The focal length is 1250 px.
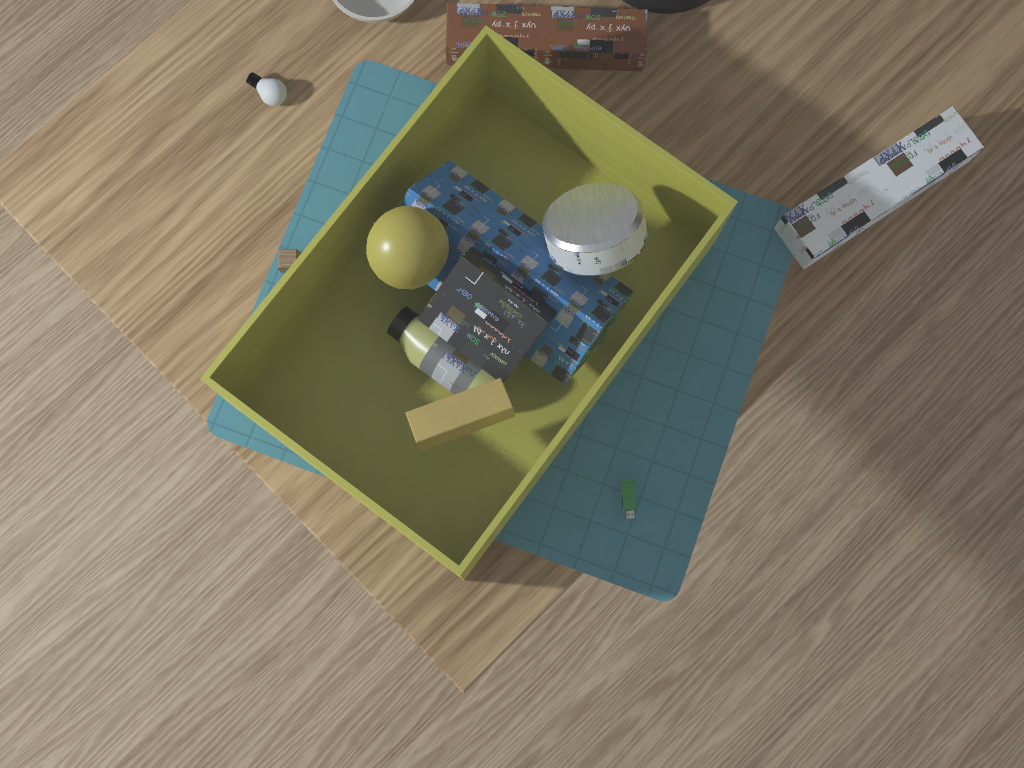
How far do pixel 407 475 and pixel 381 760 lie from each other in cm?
85.1

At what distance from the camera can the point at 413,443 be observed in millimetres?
1103

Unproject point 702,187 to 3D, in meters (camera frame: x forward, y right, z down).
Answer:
(1.035, 0.158, -0.163)

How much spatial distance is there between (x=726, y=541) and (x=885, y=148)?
2.758 feet

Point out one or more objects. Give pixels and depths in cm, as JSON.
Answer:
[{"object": "block", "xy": [460, 414], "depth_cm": 101.6}, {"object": "bulb", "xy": [268, 89], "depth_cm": 114.2}]

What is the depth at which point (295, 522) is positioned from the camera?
1.867 meters

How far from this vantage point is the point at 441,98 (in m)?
1.057

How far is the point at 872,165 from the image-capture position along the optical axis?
3.676 ft

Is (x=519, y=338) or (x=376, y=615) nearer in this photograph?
(x=519, y=338)

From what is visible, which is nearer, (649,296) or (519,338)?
(519,338)

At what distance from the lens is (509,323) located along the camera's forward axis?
1.017 m

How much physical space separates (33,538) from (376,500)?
97.6 cm

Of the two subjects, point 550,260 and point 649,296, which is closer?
point 550,260

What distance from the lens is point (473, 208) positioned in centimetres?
106.1

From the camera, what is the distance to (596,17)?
1.144m

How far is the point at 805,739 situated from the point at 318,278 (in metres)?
1.129

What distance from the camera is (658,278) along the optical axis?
1135 mm

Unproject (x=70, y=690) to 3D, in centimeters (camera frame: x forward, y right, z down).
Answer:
(181.6, -64.4, 44.7)
